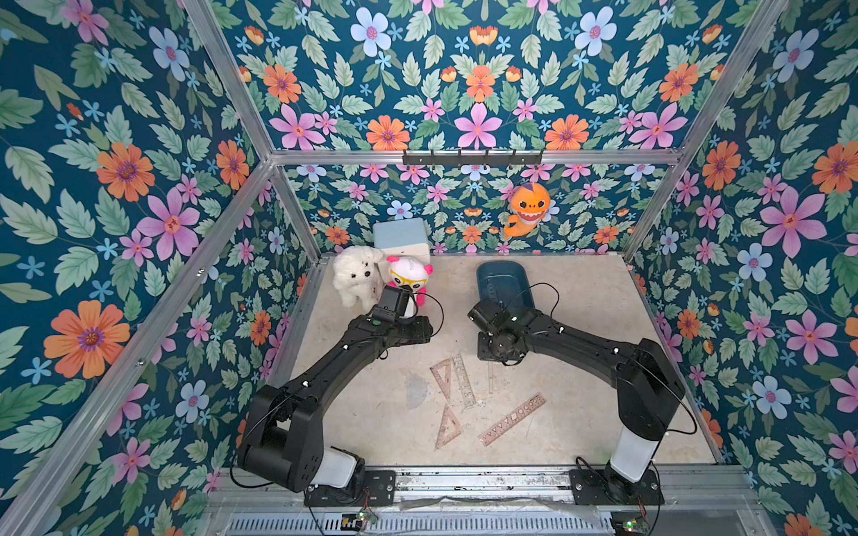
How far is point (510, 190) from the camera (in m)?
1.072
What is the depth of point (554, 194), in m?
1.079
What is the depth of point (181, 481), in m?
0.678
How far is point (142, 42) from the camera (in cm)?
59.5
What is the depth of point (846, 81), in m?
0.574
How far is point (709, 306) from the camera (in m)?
0.886
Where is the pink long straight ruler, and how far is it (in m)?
(525, 409), 0.872 m
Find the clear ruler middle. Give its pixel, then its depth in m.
(466, 392), 0.901 m
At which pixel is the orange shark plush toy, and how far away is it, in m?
(529, 203), 0.984 m
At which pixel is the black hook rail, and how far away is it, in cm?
(509, 158), 93.4 cm
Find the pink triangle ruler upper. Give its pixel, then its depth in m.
(448, 362), 0.953 m
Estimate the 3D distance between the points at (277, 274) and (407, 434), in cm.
64.4
